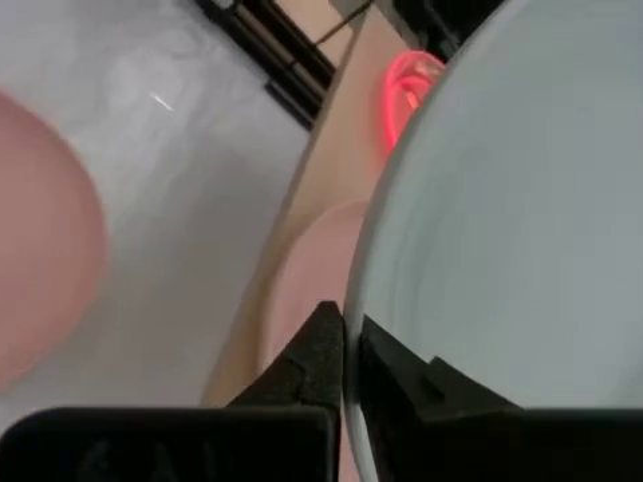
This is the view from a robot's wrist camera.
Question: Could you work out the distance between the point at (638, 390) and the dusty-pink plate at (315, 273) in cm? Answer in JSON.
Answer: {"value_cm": 15.3}

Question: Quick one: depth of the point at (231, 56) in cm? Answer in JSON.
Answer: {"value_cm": 42.9}

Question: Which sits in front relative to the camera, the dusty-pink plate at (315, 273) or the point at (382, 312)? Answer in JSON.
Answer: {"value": "point at (382, 312)"}

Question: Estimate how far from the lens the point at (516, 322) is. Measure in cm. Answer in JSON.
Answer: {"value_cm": 14.2}

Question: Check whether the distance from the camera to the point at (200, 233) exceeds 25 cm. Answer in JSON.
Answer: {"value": true}

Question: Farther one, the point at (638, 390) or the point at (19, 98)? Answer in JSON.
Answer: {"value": "point at (19, 98)"}

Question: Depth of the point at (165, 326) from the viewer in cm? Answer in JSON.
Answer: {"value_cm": 33.2}

